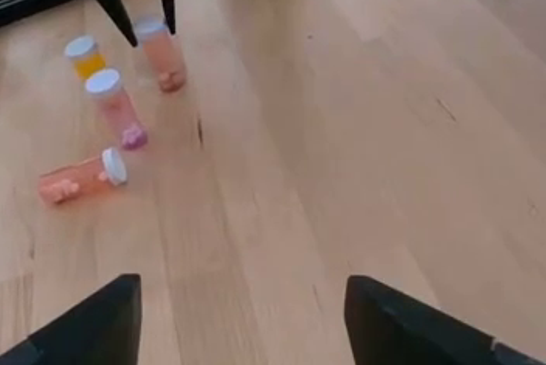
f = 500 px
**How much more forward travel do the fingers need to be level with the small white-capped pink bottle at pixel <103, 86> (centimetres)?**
26.6 centimetres.

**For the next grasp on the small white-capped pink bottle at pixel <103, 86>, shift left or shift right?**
Left.

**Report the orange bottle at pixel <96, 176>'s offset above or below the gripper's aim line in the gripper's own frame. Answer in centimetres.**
5.4 centimetres down.

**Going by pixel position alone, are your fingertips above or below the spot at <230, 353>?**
Above.

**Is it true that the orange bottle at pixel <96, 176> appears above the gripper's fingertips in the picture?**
Yes.

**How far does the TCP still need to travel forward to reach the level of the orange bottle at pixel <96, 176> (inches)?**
10.4 inches.

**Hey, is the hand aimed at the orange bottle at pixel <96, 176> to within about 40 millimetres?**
No.

